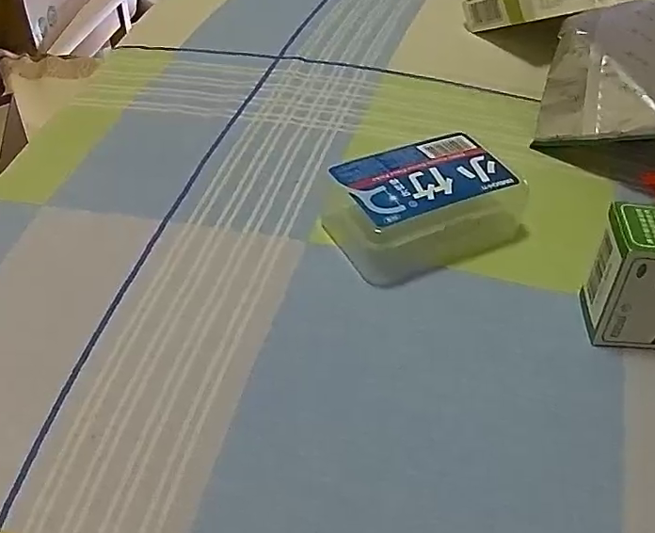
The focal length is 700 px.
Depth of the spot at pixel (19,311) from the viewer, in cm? 30.1 centimeters
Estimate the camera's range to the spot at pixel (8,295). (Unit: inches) 12.2 inches
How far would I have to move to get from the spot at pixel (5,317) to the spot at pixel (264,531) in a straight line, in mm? 161 millimeters
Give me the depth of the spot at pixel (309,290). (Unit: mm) 304 millimeters
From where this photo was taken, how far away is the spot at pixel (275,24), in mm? 490 millimeters
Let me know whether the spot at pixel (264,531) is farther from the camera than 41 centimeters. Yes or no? no
